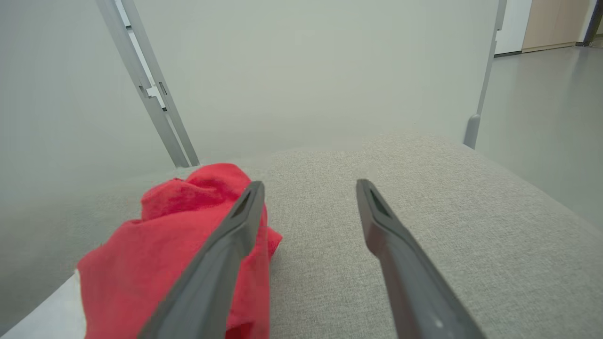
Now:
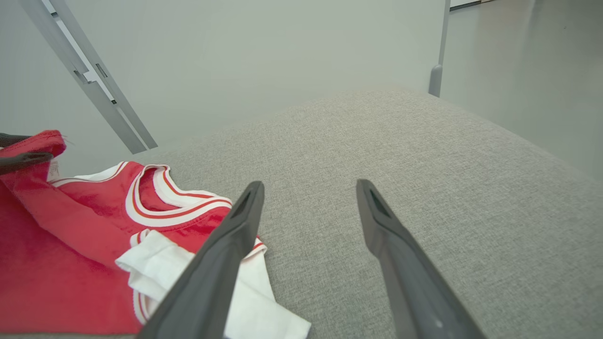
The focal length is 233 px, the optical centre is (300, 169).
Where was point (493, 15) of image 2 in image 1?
[535, 64]
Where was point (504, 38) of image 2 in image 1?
[546, 89]
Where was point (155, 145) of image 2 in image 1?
[196, 158]
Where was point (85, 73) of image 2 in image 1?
[148, 89]
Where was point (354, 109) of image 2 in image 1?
[393, 156]
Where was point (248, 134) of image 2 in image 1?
[290, 166]
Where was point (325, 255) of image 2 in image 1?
[363, 305]
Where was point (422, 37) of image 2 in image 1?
[462, 86]
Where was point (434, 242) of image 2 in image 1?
[472, 309]
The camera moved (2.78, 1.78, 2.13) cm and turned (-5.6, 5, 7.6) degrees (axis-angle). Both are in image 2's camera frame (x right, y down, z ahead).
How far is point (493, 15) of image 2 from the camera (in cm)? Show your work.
Same point in image 1: (535, 64)
Lens distortion: too large to triangulate
Depth by eye ≈ 276.6 cm
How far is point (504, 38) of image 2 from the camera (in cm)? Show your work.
Same point in image 1: (546, 89)
Lens distortion: too large to triangulate
Depth by eye ≈ 214.7 cm
